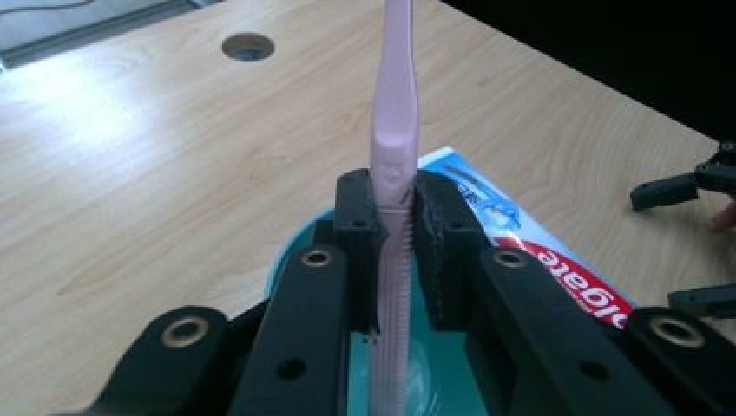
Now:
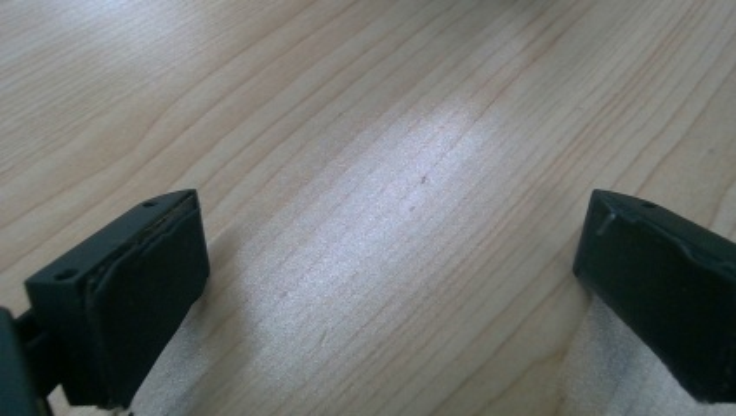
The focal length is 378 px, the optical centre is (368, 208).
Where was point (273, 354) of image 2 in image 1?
out of view
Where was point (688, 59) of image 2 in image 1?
out of view
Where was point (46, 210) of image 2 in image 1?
out of view
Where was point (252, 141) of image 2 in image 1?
out of view
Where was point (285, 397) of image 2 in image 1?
out of view
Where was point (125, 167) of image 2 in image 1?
out of view
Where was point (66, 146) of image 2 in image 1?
out of view
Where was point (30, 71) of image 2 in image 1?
out of view
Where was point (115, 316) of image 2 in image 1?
on the gripper
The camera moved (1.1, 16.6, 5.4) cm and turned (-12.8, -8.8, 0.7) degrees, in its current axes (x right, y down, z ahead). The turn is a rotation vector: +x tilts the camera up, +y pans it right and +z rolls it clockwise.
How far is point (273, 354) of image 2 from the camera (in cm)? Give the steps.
Match in image 1: out of view, so can't triangulate
Depth ≈ 9.0 cm
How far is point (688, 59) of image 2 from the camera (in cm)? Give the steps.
Match in image 1: out of view, so can't triangulate
Depth ≈ 12.5 cm
